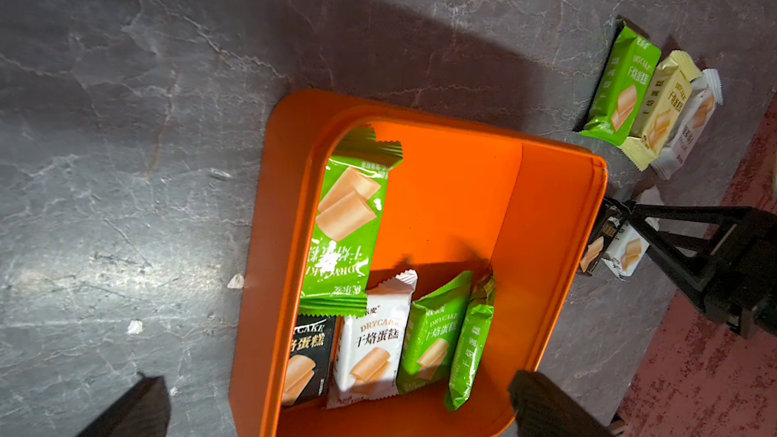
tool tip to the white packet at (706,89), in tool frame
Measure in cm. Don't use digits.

right: thirty-two centimetres, up: two centimetres, forward: twenty-six centimetres

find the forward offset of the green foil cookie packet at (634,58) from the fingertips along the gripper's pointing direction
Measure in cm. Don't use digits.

twenty-one centimetres

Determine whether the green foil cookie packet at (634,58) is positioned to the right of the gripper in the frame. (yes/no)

yes

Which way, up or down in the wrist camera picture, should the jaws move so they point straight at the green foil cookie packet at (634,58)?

up

